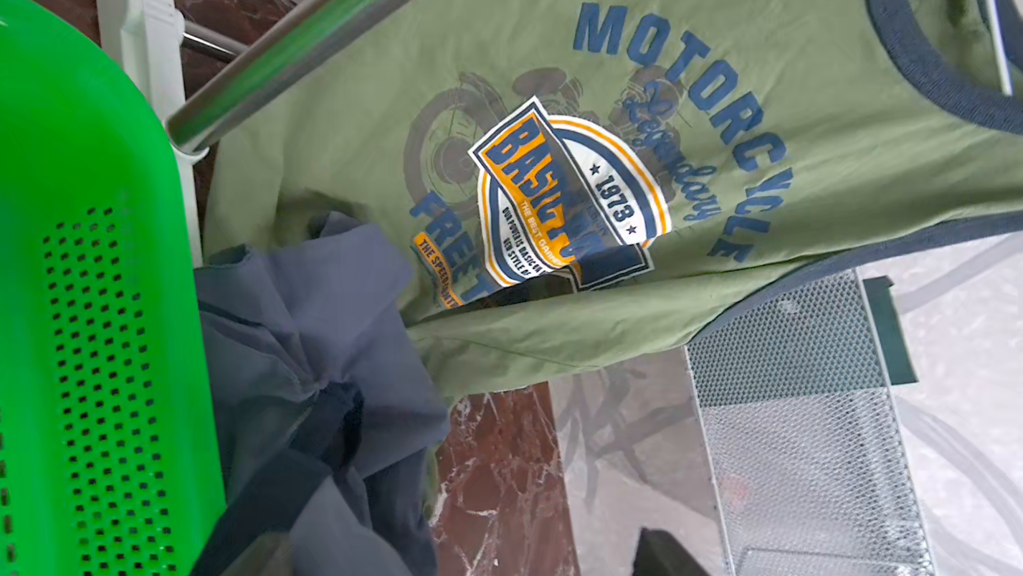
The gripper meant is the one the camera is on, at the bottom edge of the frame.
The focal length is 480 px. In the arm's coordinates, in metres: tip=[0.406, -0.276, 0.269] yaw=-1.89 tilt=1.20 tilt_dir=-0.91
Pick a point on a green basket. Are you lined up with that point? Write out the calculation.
Green basket: at (1, 485)
Going straight down, the gripper lands at: (29, 532)
Error right in the image ~ -0.016 m
Error up in the image ~ 0.019 m
Image right, in the arm's axes = (cos(yaw), sin(yaw)) = (cos(-1.89), sin(-1.89)) = (-0.314, -0.949)
Image up, in the arm's axes = (-sin(yaw), cos(yaw)) = (0.949, -0.314)
Move = error right * image right + error up * image up = -0.016 * (-0.314, -0.949) + 0.019 * (0.949, -0.314) = (0.023, 0.009) m
Target = tip + move = (0.406, -0.276) + (0.023, 0.009) = (0.429, -0.267) m
Length of the move = sqrt(0.023**2 + 0.009**2) = 0.025 m
Lined up (within 0.02 m)? 0.025 >= 0.02, so no
